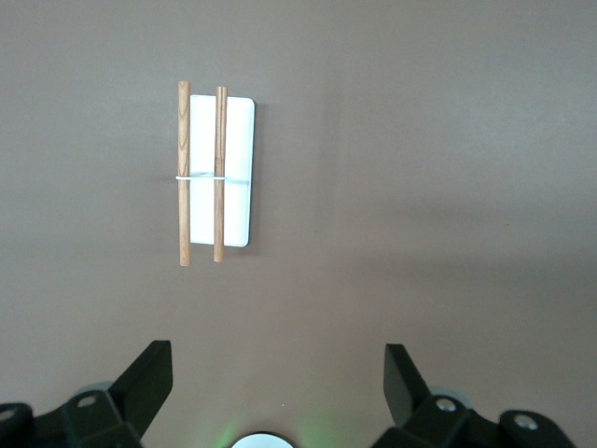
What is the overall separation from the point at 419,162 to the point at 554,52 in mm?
249

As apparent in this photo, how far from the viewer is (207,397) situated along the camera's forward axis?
680 millimetres

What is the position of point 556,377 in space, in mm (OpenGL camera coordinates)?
(450, -264, -633)

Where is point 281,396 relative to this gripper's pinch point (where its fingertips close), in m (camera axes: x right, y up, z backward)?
(-0.027, -0.251, -0.507)

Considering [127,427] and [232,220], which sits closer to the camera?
[127,427]

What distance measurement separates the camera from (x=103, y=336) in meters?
0.667

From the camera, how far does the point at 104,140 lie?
0.597 metres

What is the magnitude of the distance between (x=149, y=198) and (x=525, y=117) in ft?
2.029

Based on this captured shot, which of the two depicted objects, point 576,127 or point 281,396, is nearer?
point 576,127

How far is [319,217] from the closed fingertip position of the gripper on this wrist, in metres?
0.447

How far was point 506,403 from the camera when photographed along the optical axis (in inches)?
25.49

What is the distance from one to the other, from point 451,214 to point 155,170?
0.496 m

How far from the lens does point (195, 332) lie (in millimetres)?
656

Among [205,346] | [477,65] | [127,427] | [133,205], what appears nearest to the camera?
[127,427]

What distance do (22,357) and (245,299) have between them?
453mm

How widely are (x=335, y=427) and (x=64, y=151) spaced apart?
68.7 centimetres

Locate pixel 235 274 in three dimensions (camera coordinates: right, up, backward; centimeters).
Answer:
(-11.5, -8.2, -63.0)

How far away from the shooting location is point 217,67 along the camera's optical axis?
1.854ft

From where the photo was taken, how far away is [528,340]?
623 mm

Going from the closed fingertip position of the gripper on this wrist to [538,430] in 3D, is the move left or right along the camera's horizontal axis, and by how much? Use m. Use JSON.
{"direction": "right", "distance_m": 0.071}

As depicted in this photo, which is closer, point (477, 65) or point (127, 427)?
point (127, 427)

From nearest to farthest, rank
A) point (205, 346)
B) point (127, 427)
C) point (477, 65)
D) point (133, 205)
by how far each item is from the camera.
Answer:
1. point (127, 427)
2. point (477, 65)
3. point (133, 205)
4. point (205, 346)

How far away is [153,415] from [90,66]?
0.620 metres

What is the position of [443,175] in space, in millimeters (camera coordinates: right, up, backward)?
(228, 83, -578)

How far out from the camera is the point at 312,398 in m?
0.668

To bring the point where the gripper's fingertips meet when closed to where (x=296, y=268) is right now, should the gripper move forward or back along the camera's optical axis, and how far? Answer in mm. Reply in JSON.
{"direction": "forward", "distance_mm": 457}

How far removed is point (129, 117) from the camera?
0.588 m
